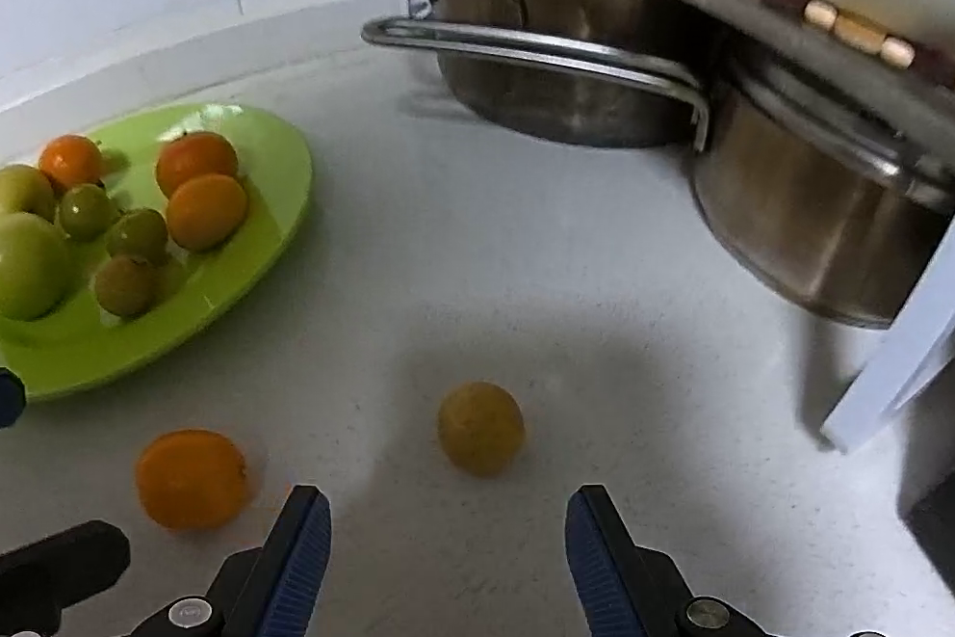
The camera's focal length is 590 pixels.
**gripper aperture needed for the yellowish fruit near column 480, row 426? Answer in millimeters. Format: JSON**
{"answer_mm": 27}

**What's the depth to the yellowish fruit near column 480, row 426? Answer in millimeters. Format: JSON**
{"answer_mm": 174}

